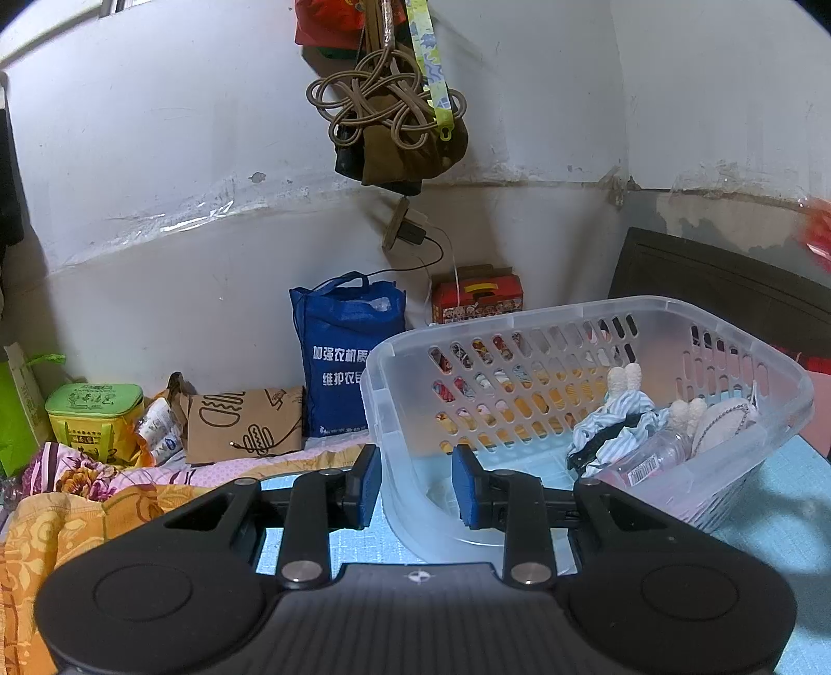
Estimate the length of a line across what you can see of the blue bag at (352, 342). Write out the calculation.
Real size ≈ 38.5 cm
Edges: (345, 273), (363, 430)
Size in the image = sqrt((363 - 345)^2 + (430 - 273)^2) = 158 px
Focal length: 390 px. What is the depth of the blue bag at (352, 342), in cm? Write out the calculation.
Distance from the camera = focal length * real size / size in the image = 390 * 38.5 / 158 = 95.0 cm
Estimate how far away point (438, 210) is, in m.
0.96
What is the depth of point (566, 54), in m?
0.87
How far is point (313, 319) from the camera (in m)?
0.85
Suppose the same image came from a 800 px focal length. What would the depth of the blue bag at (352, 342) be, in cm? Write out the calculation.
Distance from the camera = focal length * real size / size in the image = 800 * 38.5 / 158 = 194.9 cm
